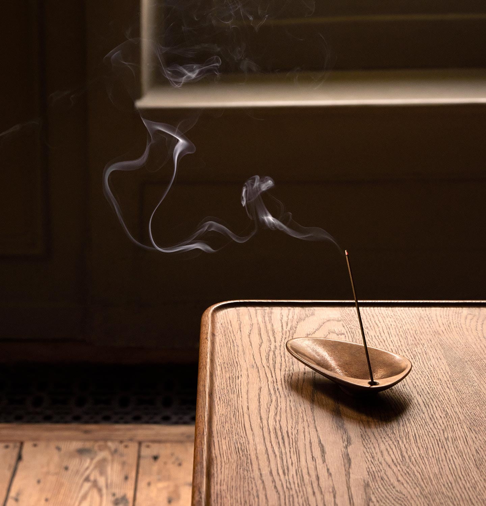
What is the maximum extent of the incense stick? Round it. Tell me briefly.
Probably 13 cm.
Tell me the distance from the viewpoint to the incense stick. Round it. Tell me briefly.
It's 94 cm away.
